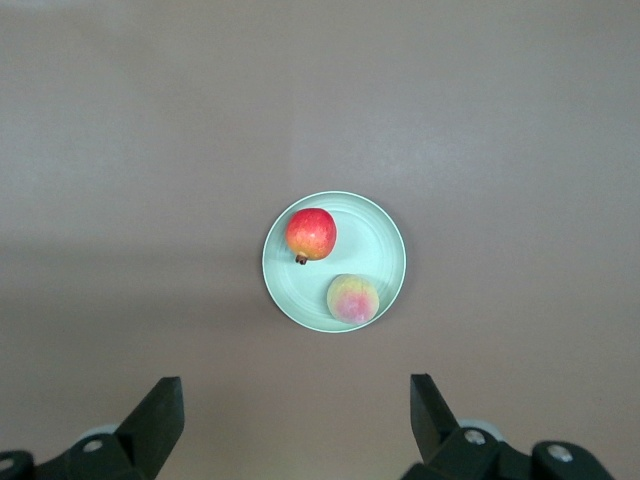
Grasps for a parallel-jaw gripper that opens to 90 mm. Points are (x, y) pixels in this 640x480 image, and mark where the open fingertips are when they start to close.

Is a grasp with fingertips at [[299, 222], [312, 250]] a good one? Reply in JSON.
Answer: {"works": false, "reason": "too_narrow"}

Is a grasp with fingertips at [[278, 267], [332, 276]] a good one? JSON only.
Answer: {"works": false, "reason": "misses"}

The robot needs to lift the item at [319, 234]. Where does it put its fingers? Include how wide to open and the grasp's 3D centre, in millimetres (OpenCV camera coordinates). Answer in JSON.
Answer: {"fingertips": [[285, 218], [337, 249]], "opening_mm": 90, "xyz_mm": [-16, -11, 572]}

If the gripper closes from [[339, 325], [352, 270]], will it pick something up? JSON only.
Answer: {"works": true}

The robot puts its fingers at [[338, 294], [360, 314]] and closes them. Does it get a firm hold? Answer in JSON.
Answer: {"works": false, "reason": "too_narrow"}

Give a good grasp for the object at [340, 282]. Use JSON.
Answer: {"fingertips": [[323, 304], [381, 293]]}

